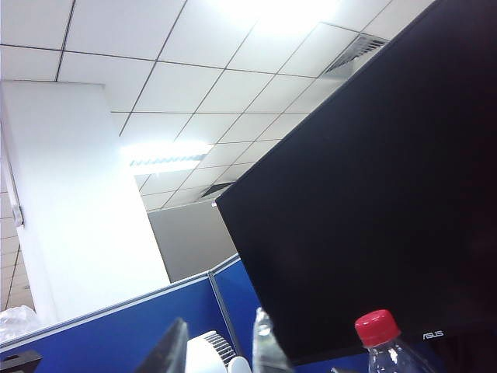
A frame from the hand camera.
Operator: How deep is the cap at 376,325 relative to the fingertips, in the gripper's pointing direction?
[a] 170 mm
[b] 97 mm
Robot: [b]
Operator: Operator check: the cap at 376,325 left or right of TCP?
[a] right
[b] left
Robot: [a]
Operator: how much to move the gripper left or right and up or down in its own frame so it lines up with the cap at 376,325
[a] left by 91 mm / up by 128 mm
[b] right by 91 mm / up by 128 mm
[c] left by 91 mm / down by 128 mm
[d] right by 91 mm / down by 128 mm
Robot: [d]
